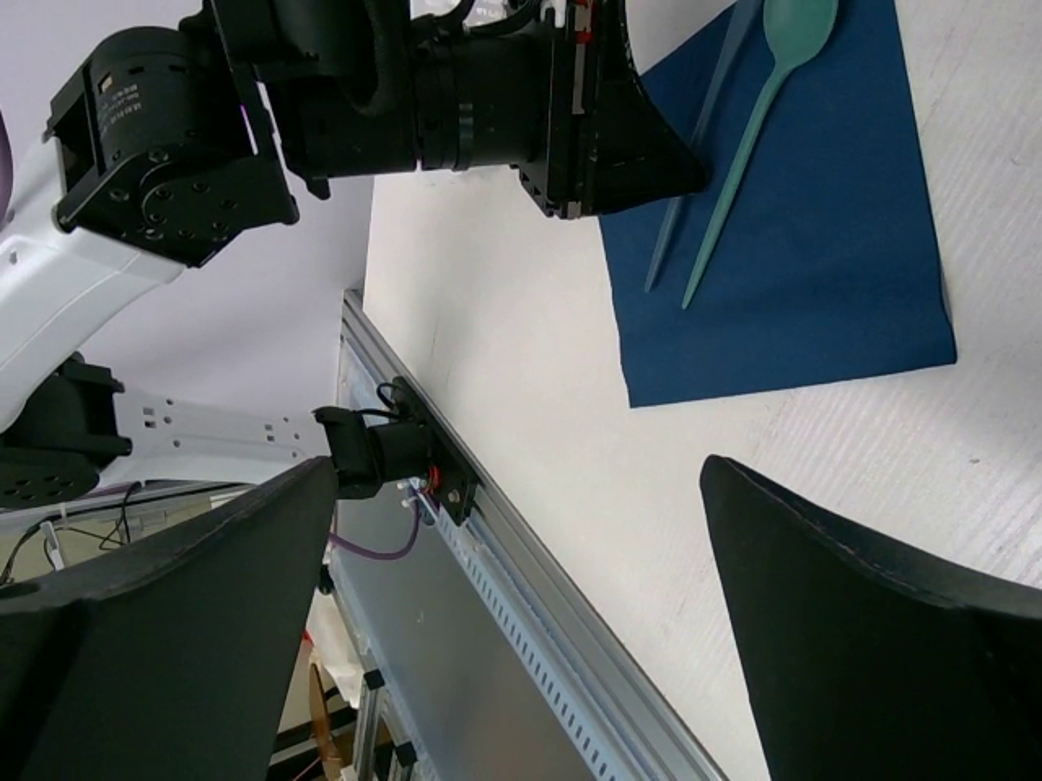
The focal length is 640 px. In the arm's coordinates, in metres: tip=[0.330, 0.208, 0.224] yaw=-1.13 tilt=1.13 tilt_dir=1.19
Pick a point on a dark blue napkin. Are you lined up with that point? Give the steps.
Dark blue napkin: pixel (823, 285)
Spot straight below the gripper: (936, 393)
Gap right in the image ≈ -0.054 m
Gap up in the image ≈ 0.045 m
Image right, in the arm's axes = (cos(yaw), sin(yaw)) = (cos(-1.13), sin(-1.13)) = (0.427, -0.904)
Image up, in the arm's axes = (-sin(yaw), cos(yaw)) = (0.904, 0.427)
Move = gap right × image right + gap up × image up = -0.054 × (0.427, -0.904) + 0.045 × (0.904, 0.427) = (0.018, 0.068) m
Target = tip + move = (0.330, 0.208) + (0.018, 0.068) = (0.348, 0.276) m
Distance to move = √(0.018² + 0.068²) = 0.070 m
Lined up (within 0.02 m)? 0.070 ≥ 0.02, so no
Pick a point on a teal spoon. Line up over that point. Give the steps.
Teal spoon: pixel (798, 25)
Spot straight below the gripper: (936, 393)
Gap right in the image ≈ -0.066 m
Gap up in the image ≈ 0.163 m
Image right, in the arm's axes = (cos(yaw), sin(yaw)) = (cos(-1.13), sin(-1.13)) = (0.427, -0.904)
Image up, in the arm's axes = (-sin(yaw), cos(yaw)) = (0.904, 0.427)
Move = gap right × image right + gap up × image up = -0.066 × (0.427, -0.904) + 0.163 × (0.904, 0.427) = (0.119, 0.129) m
Target = tip + move = (0.330, 0.208) + (0.119, 0.129) = (0.449, 0.337) m
Distance to move = √(0.119² + 0.129²) = 0.176 m
Lined up to begin with (within 0.02 m)? 0.176 ≥ 0.02, so no
